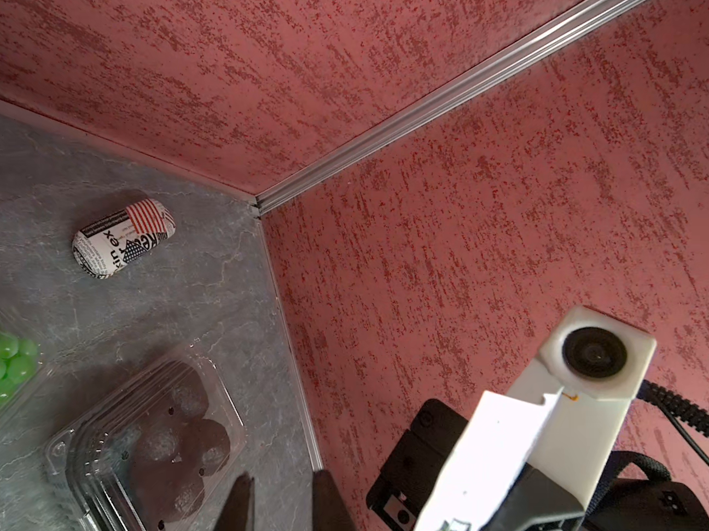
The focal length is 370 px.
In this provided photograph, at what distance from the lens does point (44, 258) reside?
35.1 cm

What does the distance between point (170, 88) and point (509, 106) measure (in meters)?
0.568

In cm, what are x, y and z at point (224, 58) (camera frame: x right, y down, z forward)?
(-16.7, -24.6, 45.3)

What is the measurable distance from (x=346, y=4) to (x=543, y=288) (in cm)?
51.1

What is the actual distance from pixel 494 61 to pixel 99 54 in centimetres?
61.7

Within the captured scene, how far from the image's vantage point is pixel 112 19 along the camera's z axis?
35.0 centimetres

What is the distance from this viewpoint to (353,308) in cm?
79.7

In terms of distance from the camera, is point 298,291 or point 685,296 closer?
point 685,296

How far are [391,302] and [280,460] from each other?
352 mm

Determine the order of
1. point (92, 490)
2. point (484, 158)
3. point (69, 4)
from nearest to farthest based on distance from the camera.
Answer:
1. point (92, 490)
2. point (69, 4)
3. point (484, 158)

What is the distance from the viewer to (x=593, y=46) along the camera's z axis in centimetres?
68.4

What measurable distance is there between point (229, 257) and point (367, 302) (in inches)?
11.83

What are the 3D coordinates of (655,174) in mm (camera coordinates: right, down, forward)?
(434, -124, 648)

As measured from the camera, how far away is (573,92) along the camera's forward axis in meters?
0.689

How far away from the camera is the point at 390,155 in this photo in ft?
2.590

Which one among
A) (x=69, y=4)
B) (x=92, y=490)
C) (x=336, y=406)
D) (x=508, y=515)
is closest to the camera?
(x=508, y=515)

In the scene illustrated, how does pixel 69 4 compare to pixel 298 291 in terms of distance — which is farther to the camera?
pixel 298 291

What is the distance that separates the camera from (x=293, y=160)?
0.769 meters

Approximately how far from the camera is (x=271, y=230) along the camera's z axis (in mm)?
883

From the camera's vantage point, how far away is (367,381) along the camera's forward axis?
0.779m

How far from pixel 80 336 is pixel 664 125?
0.847m

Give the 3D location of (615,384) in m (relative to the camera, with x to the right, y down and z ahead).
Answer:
(0.105, 0.047, 0.175)

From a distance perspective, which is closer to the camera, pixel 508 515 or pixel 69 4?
pixel 508 515
